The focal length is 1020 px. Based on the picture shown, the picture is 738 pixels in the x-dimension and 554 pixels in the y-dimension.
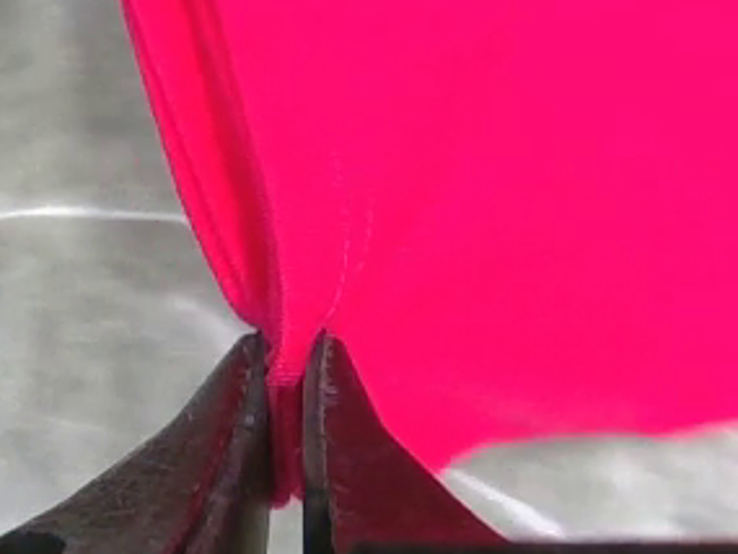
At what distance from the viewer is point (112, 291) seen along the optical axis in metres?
0.21

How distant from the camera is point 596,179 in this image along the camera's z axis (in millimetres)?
213

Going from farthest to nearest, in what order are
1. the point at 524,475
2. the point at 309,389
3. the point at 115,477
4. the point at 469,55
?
the point at 524,475 > the point at 469,55 > the point at 309,389 > the point at 115,477

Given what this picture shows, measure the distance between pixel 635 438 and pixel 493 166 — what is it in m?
0.07

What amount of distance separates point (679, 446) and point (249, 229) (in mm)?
110

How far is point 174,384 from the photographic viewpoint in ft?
0.71

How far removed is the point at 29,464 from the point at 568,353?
117 millimetres

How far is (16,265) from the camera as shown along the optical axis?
0.21m

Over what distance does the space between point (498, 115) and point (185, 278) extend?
7.3 centimetres

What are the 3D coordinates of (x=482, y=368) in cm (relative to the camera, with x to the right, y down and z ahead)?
(2.4, 1.9, 21.6)

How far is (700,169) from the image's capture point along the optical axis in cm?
21.6

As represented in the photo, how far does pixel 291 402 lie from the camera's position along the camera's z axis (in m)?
0.13

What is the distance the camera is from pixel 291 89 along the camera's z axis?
0.677 ft

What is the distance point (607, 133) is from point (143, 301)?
0.10m

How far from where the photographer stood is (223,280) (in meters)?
0.21

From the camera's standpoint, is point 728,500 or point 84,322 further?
point 728,500

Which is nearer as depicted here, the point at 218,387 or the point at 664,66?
the point at 218,387

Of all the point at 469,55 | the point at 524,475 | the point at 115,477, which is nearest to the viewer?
the point at 115,477

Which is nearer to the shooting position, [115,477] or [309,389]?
[115,477]

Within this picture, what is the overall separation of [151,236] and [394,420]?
64 millimetres

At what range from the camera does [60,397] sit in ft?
0.70

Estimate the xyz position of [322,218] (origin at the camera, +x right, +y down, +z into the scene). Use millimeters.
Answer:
(-10, -12, 205)

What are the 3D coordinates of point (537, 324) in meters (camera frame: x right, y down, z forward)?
(0.035, 0.010, 0.216)
